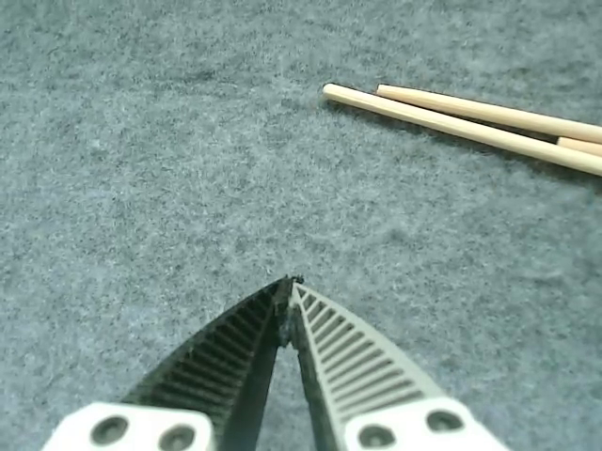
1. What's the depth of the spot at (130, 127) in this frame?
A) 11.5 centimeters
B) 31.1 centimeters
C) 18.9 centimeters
C
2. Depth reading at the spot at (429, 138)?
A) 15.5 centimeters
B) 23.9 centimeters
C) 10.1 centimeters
A
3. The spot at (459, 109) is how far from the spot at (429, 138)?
1.4 centimeters
